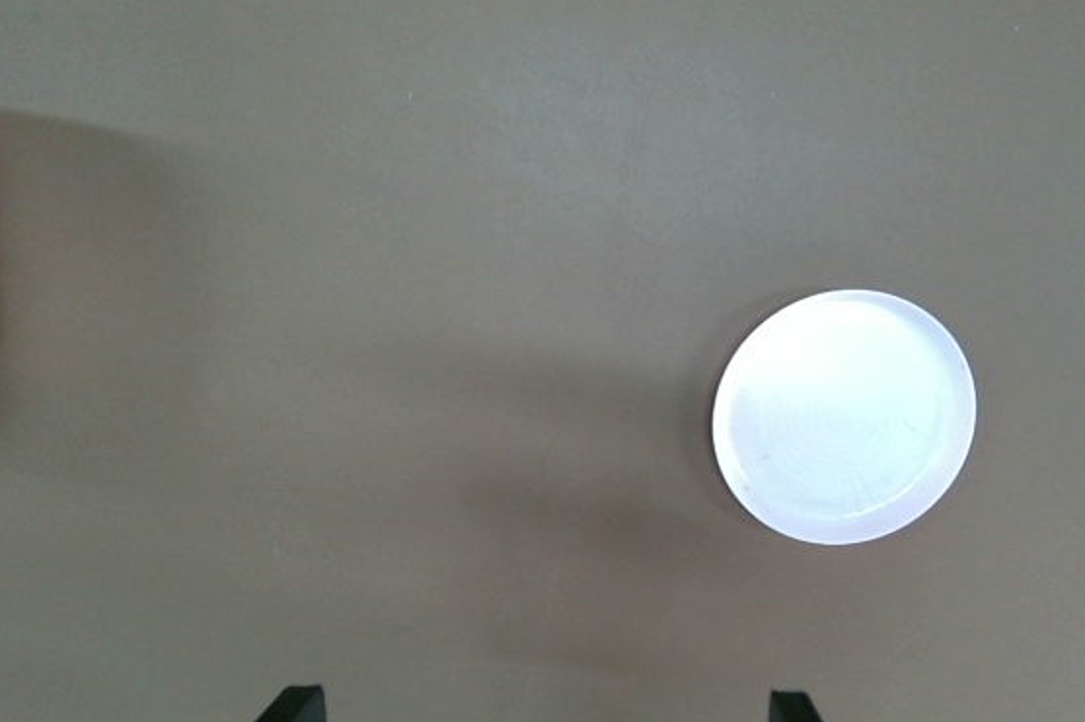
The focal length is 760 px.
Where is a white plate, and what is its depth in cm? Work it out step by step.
Pixel: (844, 411)
Endpoints: (713, 417), (974, 417)
Apparent span = 974 - 713 = 261 px
True span ≈ 18.7 cm
Distance = focal length * true span / apparent span = 760 * 18.7 / 261 = 54.5 cm
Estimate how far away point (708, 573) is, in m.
0.579
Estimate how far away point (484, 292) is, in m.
0.528
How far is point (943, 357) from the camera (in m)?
0.528
